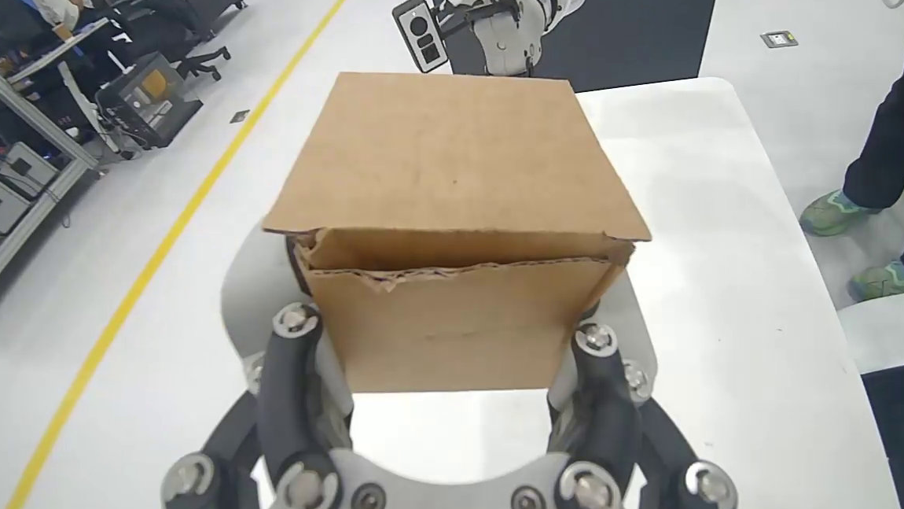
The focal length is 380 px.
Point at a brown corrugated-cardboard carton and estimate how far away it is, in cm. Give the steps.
Location: (455, 217)
Endpoints: (280, 232), (647, 232)
Apparent size = 647 - 280 = 367 px
True size ~ 7.9 cm
Depth = focal length * true size / apparent size = 380 * 7.9 / 367 = 8.2 cm
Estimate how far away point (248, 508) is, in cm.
7.6
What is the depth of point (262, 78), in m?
2.647
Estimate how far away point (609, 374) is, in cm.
8.0
